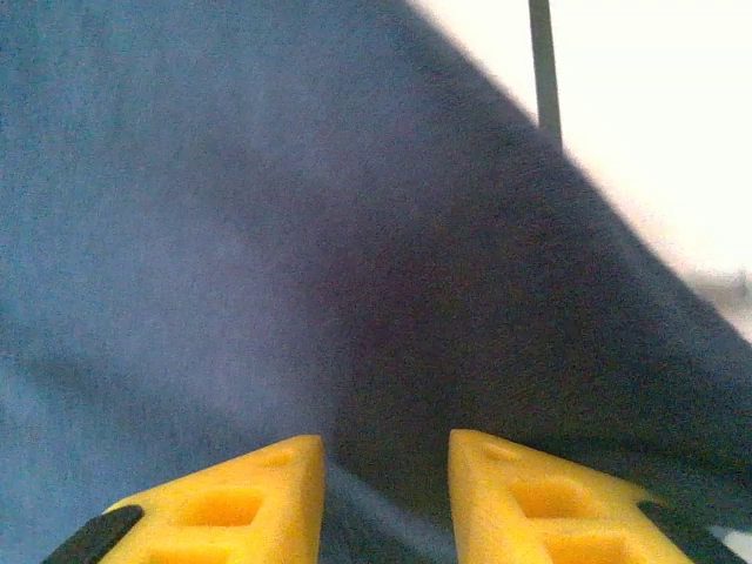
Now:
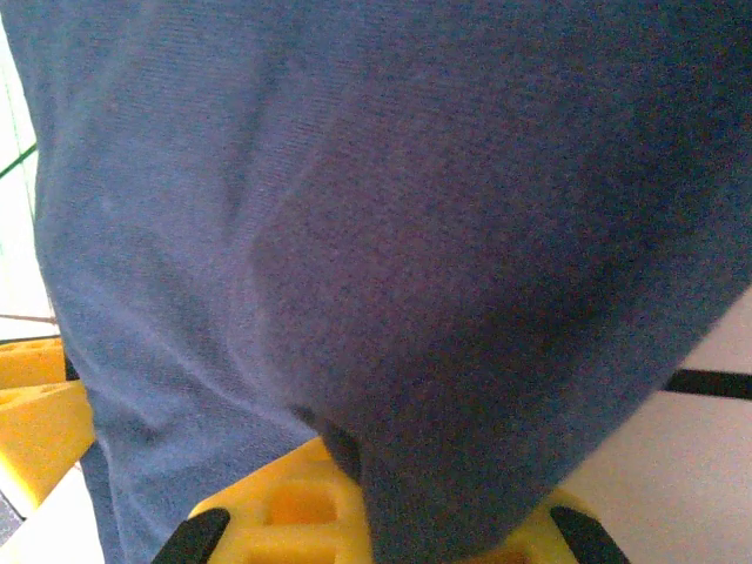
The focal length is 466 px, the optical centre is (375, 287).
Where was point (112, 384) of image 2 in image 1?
out of view
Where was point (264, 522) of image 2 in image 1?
on the gripper
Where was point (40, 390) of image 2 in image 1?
out of view
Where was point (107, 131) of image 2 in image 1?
out of view
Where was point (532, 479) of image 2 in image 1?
on the gripper
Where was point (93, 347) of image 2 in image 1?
out of view
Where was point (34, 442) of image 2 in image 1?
out of view
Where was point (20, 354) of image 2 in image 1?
out of view
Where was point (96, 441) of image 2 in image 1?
out of view
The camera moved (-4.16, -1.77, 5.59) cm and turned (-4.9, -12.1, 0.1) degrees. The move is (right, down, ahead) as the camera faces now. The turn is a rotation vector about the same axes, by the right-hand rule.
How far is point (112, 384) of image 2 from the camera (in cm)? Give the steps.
In image 1: out of view, so can't triangulate
Estimated depth: about 14.8 cm
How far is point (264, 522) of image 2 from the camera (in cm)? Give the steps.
In image 1: it moves with the camera, so can't triangulate
Estimated depth: about 6.1 cm
